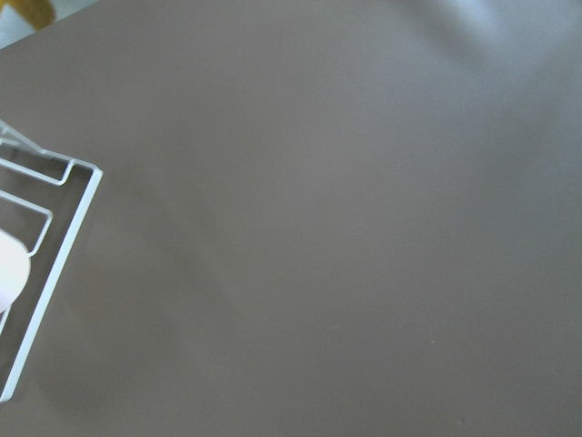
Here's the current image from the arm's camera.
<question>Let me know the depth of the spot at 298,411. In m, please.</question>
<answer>~0.344 meters</answer>
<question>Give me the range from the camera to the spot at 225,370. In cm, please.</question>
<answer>~34.7 centimeters</answer>
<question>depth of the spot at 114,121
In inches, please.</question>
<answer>~15.1 inches</answer>
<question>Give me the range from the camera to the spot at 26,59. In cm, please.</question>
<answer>~39.0 centimeters</answer>
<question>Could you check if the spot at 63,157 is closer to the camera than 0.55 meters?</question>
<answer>yes</answer>
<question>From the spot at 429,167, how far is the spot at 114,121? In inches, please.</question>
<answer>~11.6 inches</answer>
